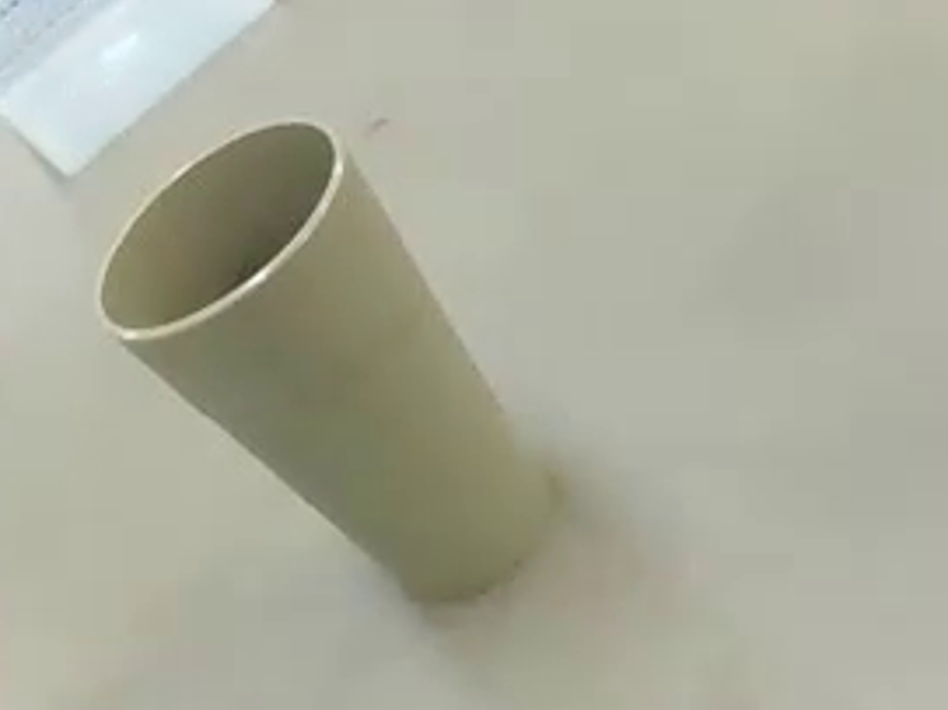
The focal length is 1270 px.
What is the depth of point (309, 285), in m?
0.326
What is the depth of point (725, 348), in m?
0.454
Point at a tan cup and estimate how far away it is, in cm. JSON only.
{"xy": [260, 285], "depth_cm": 31.9}
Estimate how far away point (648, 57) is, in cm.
58.3
